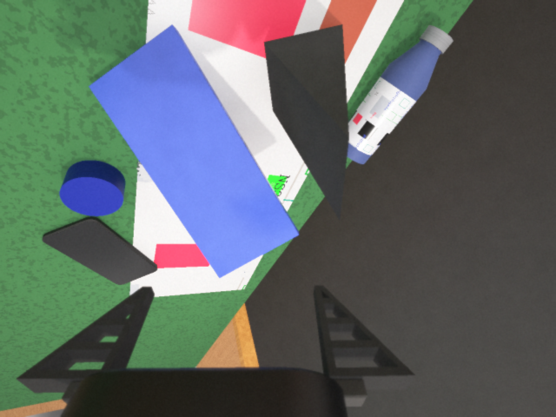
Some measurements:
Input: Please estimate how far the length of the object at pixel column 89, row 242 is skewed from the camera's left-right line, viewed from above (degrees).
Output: 77
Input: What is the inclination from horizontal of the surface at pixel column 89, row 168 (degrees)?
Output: 90
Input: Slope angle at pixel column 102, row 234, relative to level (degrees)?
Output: 0
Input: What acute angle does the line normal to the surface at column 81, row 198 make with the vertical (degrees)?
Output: 0
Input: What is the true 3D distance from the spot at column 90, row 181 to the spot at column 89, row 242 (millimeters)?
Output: 128
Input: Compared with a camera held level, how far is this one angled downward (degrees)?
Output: 41
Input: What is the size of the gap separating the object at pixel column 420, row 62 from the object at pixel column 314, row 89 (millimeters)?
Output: 32
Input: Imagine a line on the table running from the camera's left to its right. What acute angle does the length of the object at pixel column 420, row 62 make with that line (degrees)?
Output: 60
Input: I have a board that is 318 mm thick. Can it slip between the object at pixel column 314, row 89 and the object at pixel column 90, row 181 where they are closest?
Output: No.
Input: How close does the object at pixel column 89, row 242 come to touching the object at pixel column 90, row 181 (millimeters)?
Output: 30
